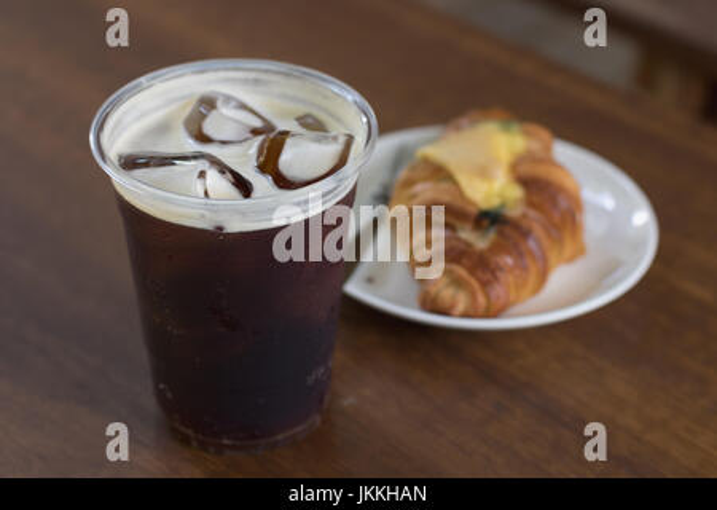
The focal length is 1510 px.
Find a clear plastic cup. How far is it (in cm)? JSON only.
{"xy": [233, 273], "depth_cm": 50.6}
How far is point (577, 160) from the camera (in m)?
0.717
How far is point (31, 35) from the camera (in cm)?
79.4
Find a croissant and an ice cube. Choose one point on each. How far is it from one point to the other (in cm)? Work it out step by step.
Croissant: pixel (497, 233), depth ≈ 64.5 cm
Ice cube: pixel (196, 168), depth ≈ 50.4 cm
Gap in the image plane ≈ 11.5 cm
Depth gap = 64.5 - 50.4 = 14.1 cm
Total distance = √(gap in the image plane² + depth gap²) = √(11.5² + 14.1²) = 18.2 cm
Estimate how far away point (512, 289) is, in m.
0.629
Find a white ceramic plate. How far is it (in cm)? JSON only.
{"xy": [568, 282], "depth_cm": 66.3}
